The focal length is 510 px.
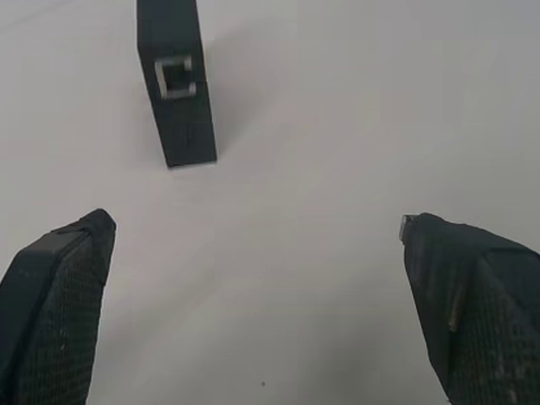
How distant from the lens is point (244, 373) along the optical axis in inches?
4.81

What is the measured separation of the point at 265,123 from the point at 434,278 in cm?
10.9

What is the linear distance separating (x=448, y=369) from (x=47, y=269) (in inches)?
2.54

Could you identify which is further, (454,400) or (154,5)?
(154,5)

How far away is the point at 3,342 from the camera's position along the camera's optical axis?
0.059 m

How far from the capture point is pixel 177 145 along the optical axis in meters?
0.171

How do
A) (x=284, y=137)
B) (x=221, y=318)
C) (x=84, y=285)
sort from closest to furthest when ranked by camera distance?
(x=84, y=285)
(x=221, y=318)
(x=284, y=137)

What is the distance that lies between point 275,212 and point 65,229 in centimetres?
8.3

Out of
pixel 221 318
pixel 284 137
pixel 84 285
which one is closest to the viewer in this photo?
pixel 84 285

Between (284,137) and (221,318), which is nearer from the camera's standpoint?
(221,318)

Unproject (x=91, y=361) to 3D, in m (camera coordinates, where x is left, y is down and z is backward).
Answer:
(0.030, 0.027, -0.085)

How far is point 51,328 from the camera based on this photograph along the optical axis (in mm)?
66

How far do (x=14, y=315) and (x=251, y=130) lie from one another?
0.434ft

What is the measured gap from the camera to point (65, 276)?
0.073 m

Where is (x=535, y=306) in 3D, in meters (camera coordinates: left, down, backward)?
(-0.033, 0.013, -0.069)

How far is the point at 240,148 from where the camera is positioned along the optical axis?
0.595 feet

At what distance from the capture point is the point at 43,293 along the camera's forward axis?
66mm

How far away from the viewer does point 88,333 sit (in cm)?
8.3

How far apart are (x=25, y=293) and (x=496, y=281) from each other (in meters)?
0.064

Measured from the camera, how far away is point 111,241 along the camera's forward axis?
0.333 ft

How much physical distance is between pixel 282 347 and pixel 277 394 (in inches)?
0.46

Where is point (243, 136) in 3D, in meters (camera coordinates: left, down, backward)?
(0.010, -0.024, -0.184)
